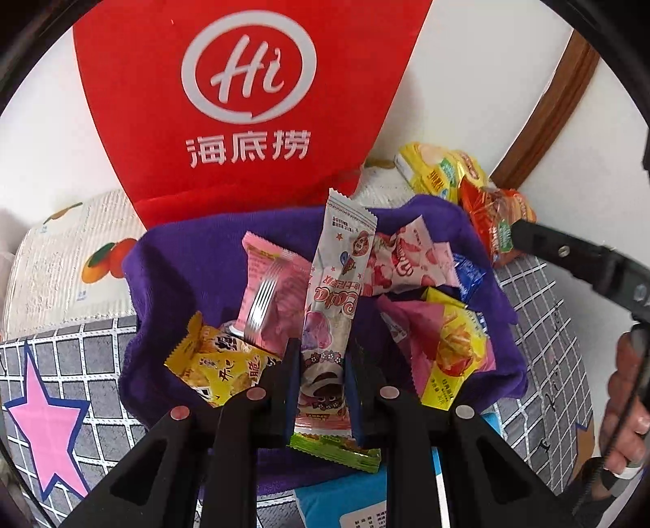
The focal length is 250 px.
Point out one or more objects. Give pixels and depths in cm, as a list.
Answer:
- purple cloth (171, 260): 18.2 cm
- long white snack stick (325, 309): 10.8 cm
- yellow pack (215, 362): 12.1 cm
- pink pack (272, 297): 14.6 cm

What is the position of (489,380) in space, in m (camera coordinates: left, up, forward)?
(-0.163, -0.095, 0.186)

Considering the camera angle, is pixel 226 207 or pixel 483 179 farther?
pixel 483 179

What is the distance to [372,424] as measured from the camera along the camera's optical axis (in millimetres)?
66

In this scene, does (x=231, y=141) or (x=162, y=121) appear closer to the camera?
(x=162, y=121)

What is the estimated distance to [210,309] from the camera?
7.43 inches

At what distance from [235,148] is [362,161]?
4.56 inches

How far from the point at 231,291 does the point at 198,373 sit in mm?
95

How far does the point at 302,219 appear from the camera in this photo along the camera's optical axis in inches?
8.39

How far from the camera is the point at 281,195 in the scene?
222 millimetres

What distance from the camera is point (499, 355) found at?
199 millimetres

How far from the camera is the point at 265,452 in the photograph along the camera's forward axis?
0.146 metres

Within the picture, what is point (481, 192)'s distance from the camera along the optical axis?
25.1 cm

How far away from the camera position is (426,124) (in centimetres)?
31.3

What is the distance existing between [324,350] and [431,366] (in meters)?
0.107

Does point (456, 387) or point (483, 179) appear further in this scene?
point (483, 179)

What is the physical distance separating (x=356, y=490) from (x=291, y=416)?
0.279 feet

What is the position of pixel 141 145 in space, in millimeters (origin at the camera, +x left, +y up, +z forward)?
(130, 99, 126)
